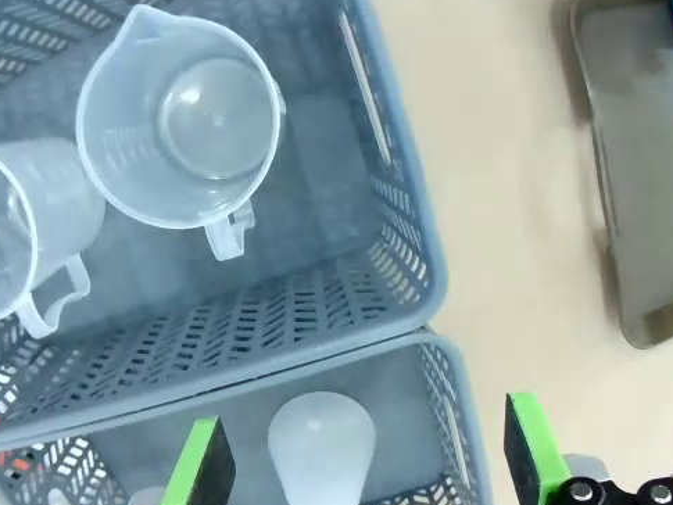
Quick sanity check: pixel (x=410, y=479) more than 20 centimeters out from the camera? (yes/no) Yes.
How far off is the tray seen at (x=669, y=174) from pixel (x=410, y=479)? 34.0 centimeters.
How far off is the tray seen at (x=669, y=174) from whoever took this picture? 34.6 centimeters.
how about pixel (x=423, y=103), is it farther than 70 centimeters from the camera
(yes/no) No.
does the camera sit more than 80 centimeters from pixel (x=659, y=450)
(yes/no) No.
